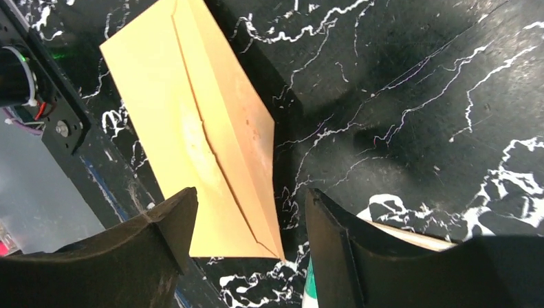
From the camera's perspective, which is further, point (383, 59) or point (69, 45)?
point (69, 45)

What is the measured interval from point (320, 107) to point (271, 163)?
5.4cm

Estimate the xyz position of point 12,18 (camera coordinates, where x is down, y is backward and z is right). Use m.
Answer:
(-0.152, -0.326, -0.291)

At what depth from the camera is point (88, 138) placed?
0.333 metres

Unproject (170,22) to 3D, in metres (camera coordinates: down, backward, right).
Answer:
(-0.099, -0.222, -0.076)

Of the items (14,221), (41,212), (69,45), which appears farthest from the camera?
(14,221)

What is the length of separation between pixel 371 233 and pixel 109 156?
0.319m

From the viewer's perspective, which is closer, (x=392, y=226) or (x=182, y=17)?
(x=392, y=226)

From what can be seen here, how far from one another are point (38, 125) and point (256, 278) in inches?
13.60

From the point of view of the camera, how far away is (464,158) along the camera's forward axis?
161 mm

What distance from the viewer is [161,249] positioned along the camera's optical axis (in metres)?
0.095

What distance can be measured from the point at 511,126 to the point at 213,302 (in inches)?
11.94

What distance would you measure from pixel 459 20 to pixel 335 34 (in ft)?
0.197

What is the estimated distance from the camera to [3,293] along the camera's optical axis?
40 mm

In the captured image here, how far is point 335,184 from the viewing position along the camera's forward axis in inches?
7.94

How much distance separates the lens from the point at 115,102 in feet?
0.941

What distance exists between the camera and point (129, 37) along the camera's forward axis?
0.247 metres

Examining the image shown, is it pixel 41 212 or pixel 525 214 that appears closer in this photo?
pixel 525 214

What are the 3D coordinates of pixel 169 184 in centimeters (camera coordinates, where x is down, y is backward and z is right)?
(2.9, -28.1, -9.8)

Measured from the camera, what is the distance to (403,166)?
0.177 m

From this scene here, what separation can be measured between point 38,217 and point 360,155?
0.553 metres

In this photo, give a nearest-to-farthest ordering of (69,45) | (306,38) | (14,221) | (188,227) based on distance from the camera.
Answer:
(188,227) < (306,38) < (69,45) < (14,221)

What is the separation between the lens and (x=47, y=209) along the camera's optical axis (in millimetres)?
459
